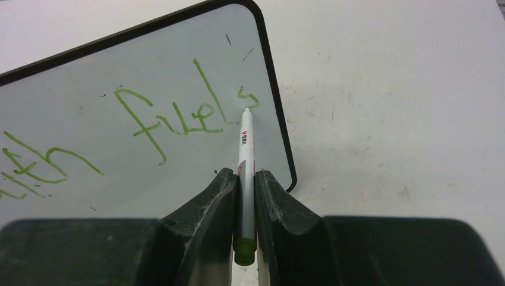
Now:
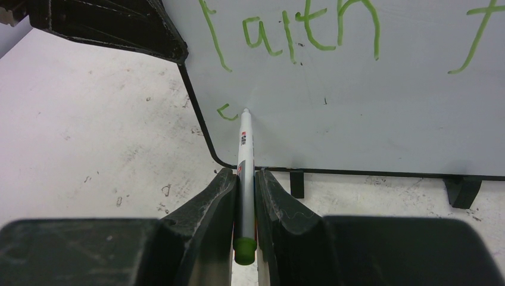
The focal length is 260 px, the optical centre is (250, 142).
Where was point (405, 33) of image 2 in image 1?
[108, 156]
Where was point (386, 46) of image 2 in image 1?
[102, 166]
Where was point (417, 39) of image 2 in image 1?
[119, 157]
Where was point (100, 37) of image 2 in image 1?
moved
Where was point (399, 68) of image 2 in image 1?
[125, 174]
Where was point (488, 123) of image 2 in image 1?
hidden
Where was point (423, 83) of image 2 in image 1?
[151, 175]
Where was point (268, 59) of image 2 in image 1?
[21, 199]
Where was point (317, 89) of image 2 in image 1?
[79, 202]
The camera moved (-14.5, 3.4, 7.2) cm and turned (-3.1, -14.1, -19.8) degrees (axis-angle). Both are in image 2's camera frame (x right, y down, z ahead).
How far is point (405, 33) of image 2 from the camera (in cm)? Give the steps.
Match in image 1: (108, 156)
Lens distortion: small
Corrected for the turn = (108, 156) rotated by (3.1, 14.1, 19.8) degrees = (187, 107)
Parallax in x = 187 - 405 = -218 px
Pixels from centre = 187 - 250 = -63 px
Depth = (focal length * move right - pixels from centre * move ahead) / parallax = (260 * (-14.5) - (-63) * 7.2) / (-218) = (-3770 - (-453.6)) / (-218) = -3316.4 / (-218) = 15.2 cm
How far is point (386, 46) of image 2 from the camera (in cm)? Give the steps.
Match in image 1: (102, 166)
Lens distortion: small
Corrected for the turn = (102, 166) rotated by (3.1, 14.1, 19.8) degrees = (179, 114)
Parallax in x = 179 - 386 = -207 px
Pixels from centre = 179 - 250 = -71 px
Depth = (focal length * move right - pixels from centre * move ahead) / parallax = (260 * (-14.5) - (-71) * 7.2) / (-207) = (-3770 - (-511.2)) / (-207) = -3258.8 / (-207) = 15.7 cm
